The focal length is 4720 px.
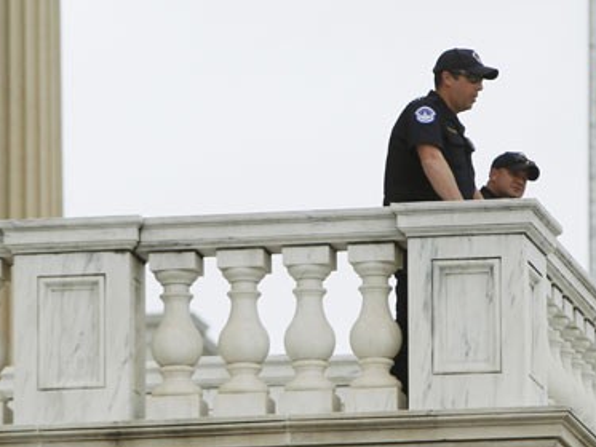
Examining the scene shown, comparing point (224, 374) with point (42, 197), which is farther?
point (42, 197)

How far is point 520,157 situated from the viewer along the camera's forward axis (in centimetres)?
3028

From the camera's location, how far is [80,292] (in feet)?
91.9

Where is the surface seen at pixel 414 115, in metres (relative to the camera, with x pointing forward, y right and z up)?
(28.68, 0.71, 0.66)

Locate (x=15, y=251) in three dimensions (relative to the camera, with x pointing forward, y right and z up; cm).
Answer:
(2808, -168, -17)

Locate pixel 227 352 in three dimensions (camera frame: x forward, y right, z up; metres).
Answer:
(27.82, -0.41, -0.76)

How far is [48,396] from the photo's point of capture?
2777 cm

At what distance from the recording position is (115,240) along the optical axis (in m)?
27.9

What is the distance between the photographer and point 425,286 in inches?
1078

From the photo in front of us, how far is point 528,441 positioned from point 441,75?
10.1ft

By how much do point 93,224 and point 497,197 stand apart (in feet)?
11.0

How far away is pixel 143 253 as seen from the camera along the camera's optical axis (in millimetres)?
28103

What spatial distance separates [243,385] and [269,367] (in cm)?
361

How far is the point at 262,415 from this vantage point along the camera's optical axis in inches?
1075

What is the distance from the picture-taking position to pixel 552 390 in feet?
93.5

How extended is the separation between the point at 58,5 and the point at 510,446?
39.7 feet

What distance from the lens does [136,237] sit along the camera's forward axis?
1102 inches

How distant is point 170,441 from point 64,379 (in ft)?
2.78

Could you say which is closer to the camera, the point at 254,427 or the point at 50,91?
the point at 254,427

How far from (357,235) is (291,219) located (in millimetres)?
408
